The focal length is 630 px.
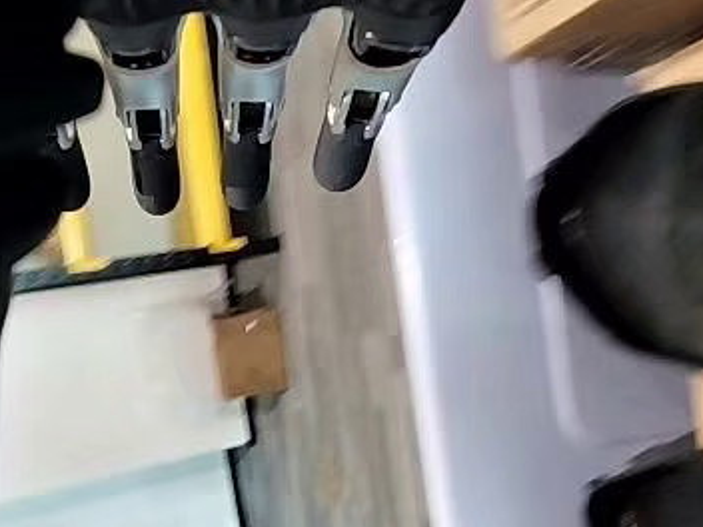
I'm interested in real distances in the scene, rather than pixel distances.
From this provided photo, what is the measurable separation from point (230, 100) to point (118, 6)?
0.263 ft

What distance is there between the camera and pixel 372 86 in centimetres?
12.5

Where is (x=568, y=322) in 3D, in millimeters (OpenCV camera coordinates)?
(87, 25, 290)

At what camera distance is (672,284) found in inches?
10.28

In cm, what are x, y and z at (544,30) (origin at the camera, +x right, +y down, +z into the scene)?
(6.8, -8.5, 26.2)

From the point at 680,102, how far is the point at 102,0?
24.5 centimetres

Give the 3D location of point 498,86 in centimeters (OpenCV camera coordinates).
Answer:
(5.7, -7.2, 28.4)

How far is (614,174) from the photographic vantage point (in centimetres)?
27.8

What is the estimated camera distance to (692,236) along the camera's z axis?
255 millimetres

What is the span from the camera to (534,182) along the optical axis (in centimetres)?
28.8

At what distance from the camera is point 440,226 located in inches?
10.99

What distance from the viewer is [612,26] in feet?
0.848

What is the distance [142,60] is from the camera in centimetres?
11.0

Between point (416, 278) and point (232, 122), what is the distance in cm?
13.9

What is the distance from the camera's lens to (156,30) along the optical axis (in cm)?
9.5
